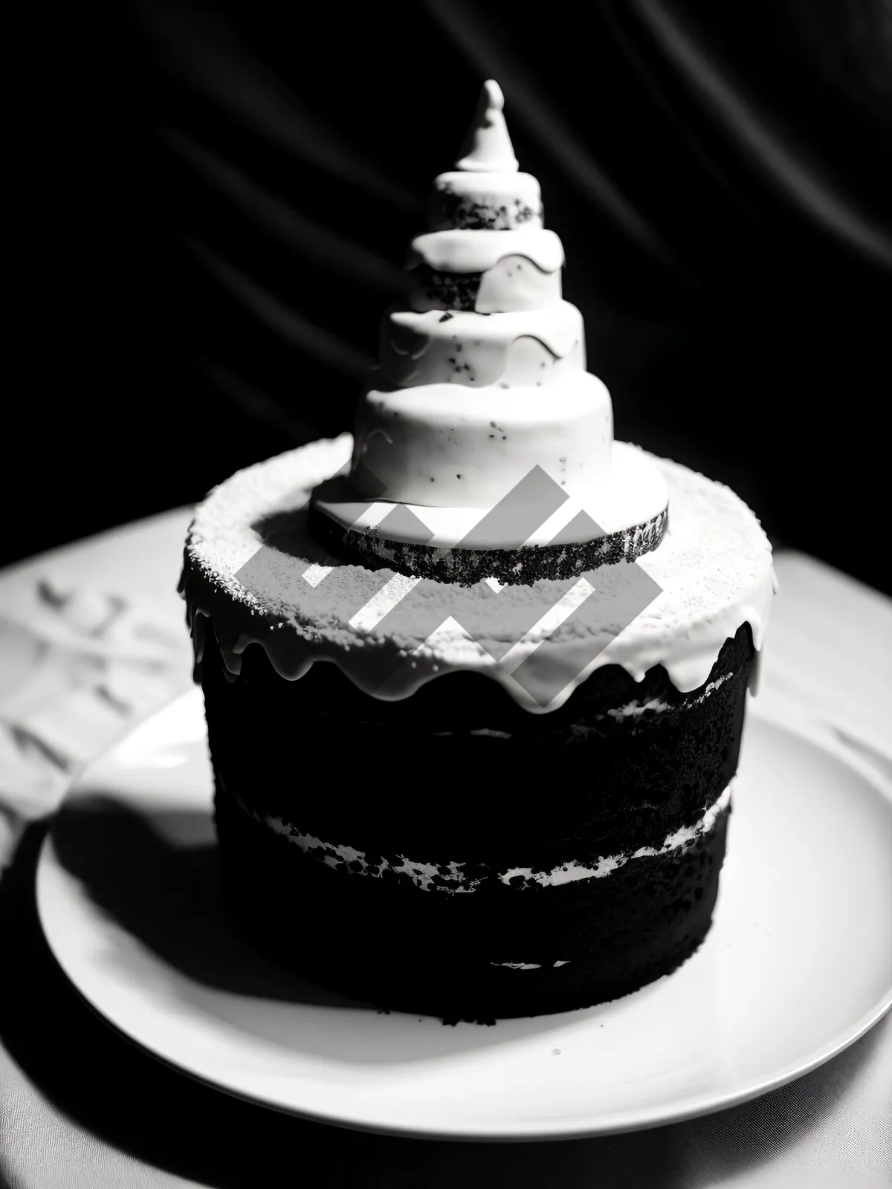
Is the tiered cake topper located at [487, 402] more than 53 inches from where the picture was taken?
nope

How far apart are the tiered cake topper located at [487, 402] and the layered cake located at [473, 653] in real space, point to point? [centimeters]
8.6 centimeters

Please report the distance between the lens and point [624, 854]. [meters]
0.577 meters

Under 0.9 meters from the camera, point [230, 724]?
yep

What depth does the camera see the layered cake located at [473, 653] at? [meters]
0.535 meters

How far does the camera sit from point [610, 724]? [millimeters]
553 millimeters

